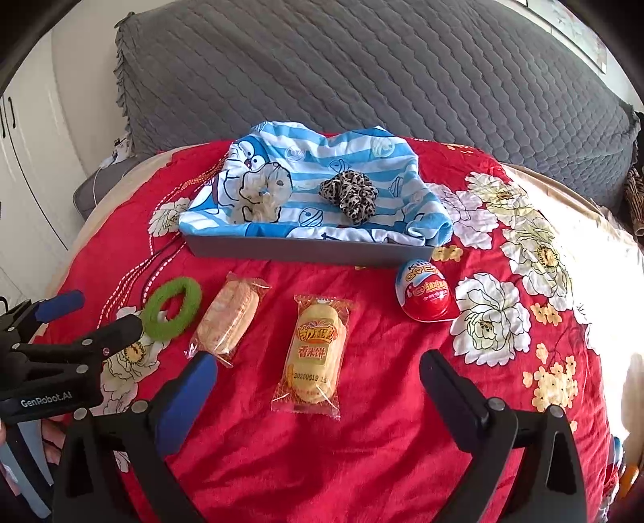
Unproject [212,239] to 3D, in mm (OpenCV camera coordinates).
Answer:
(-127, -49, 268)

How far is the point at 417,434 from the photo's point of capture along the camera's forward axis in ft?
0.519

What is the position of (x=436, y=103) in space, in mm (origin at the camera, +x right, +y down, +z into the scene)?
(301, -462, 466)

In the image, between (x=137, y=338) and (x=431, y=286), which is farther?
(x=431, y=286)

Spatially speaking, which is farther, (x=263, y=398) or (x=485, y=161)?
(x=485, y=161)

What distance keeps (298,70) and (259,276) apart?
54.7cm

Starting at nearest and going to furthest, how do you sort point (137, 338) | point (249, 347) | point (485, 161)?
point (137, 338)
point (249, 347)
point (485, 161)

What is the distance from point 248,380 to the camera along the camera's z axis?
0.196 metres

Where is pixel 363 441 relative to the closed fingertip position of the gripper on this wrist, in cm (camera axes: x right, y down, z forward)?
(3.1, 8.4, 2.6)

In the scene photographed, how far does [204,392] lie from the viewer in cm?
9.4

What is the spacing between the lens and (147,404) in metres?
0.062

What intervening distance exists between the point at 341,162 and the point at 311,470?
0.402 metres

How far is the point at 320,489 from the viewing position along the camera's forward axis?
131 millimetres

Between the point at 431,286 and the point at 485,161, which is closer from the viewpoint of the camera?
the point at 431,286

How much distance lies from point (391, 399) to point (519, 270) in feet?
0.744

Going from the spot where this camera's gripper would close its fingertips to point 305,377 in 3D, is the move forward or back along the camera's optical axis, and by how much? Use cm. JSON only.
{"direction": "forward", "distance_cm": 4.7}

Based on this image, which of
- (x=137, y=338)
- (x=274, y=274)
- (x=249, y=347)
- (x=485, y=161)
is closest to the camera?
(x=137, y=338)

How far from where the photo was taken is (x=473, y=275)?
23.4 centimetres

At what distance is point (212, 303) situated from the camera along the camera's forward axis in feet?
0.756

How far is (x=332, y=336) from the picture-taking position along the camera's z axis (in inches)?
7.53

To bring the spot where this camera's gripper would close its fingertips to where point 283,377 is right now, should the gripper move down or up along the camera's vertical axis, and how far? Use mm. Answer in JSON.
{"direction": "down", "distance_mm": 40}

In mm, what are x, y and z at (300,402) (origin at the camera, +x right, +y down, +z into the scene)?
(-15, 96, 179)

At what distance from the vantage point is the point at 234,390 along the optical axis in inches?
7.49

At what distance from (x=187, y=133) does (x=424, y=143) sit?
649 mm

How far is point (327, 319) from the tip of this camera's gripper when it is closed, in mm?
72

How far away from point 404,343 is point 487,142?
2.207ft

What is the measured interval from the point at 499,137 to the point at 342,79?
47.0cm
